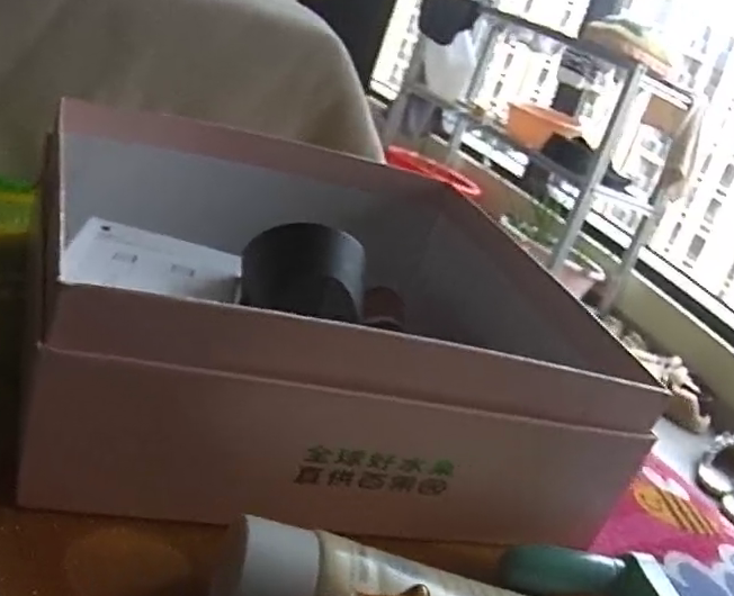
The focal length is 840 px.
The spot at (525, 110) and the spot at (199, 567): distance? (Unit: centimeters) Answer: The segment joining the spot at (525, 110) and the spot at (199, 567) has a length of 235.8 cm.
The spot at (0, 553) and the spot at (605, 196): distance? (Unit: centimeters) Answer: The segment joining the spot at (0, 553) and the spot at (605, 196) has a length of 217.0 cm.
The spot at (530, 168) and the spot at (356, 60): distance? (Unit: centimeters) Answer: The segment joining the spot at (530, 168) and the spot at (356, 60) has a length of 165.0 cm.
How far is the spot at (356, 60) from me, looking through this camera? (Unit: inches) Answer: In this image, the depth of the spot at (356, 60) is roughly 44.6 in.
